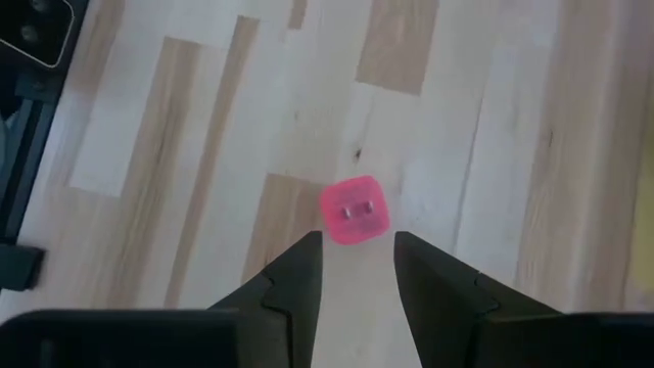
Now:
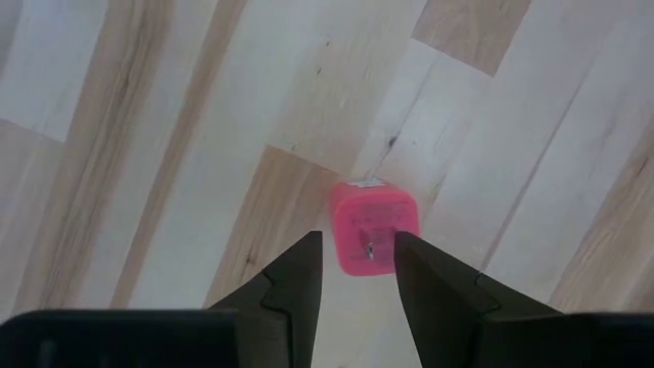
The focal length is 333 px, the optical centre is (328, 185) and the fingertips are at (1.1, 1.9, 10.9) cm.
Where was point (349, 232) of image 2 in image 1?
[334, 210]
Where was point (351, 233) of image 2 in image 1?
[336, 211]
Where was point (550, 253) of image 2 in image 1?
[505, 218]
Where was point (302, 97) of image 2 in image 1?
[288, 135]
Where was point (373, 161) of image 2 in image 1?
[347, 170]
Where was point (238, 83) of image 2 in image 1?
[241, 132]
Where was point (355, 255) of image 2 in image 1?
[341, 228]
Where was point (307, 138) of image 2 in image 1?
[296, 163]
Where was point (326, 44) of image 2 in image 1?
[299, 96]
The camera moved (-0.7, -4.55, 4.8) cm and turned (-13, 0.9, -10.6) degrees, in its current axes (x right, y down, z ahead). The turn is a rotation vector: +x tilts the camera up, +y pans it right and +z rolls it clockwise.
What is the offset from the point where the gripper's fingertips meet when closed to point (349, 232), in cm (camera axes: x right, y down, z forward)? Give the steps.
Match in image 1: (334, 210)
Lens distortion: small
Without the rotation = (334, 210) rotated by (13, -0.9, 10.6) degrees = (331, 135)
Disparity in y = 135 - 232 = -97 px
Pixels from centre = 135 - 185 = -50 px
Depth = (focal length * move down - pixels from centre * move ahead) / disparity = (333 * (-4.55) - (-50) * 4.8) / (-97) = (-1515.15 - (-240)) / (-97) = -1275.15 / (-97) = 13.1 cm
Right of the camera = (x - centre x) * depth / focal length = (349 - 328) * 13.1 / 333 = 0.8 cm
Down from the camera = (y - centre y) * depth / focal length = (232 - 185) * 13.1 / 333 = 1.8 cm
Offset = (right, down, depth) - fingertips = (0.8, 1.8, 13.1) - (1.1, 1.9, 10.9) = (-0.3, -0.1, 2.2) cm
Is that point where the fingertips would close? no
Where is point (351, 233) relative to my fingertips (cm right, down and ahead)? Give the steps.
Match in image 1: (336, 211)
Lens distortion: small
Without the rotation = (336, 211) rotated by (13, -0.9, 10.6) degrees = (333, 136)
Disparity in y = 136 - 233 = -97 px
Pixels from centre = 136 - 185 = -49 px
Depth = (focal length * move down - pixels from centre * move ahead) / disparity = (333 * (-4.55) - (-49) * 4.8) / (-97) = (-1515.15 - (-235.2)) / (-97) = -1279.95 / (-97) = 13.2 cm
Right of the camera = (x - centre x) * depth / focal length = (351 - 328) * 13.2 / 333 = 0.9 cm
Down from the camera = (y - centre y) * depth / focal length = (233 - 185) * 13.2 / 333 = 1.9 cm
Offset = (right, down, depth) - fingertips = (0.9, 1.9, 13.2) - (1.1, 1.9, 10.9) = (-0.2, 0.0, 2.3) cm
Is that point where the fingertips would close? no
